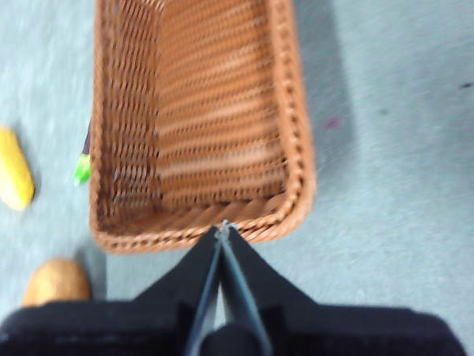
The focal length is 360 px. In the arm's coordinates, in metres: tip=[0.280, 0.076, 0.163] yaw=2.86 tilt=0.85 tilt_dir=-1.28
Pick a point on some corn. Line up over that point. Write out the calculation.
Corn: at (5, 167)
Where the gripper would land: (332, 256)
Offset right in the image ≈ -0.371 m
Offset up in the image ≈ 0.108 m
Image right, in the arm's axes = (cos(yaw), sin(yaw)) = (cos(2.86), sin(2.86)) = (-0.961, 0.278)
Image up, in the arm's axes = (-sin(yaw), cos(yaw)) = (-0.278, -0.961)
Move = offset right · image right + offset up · image up = -0.371 · (-0.961, 0.278) + 0.108 · (-0.278, -0.961) = (0.327, -0.207) m
New position = tip + move = (0.280, 0.076) + (0.327, -0.207) = (0.607, -0.131) m
Length of the move = √(0.327² + (-0.207)²) = 0.387 m
Lined up before moving (within 0.02 m)? 0.387 ≥ 0.02, so no
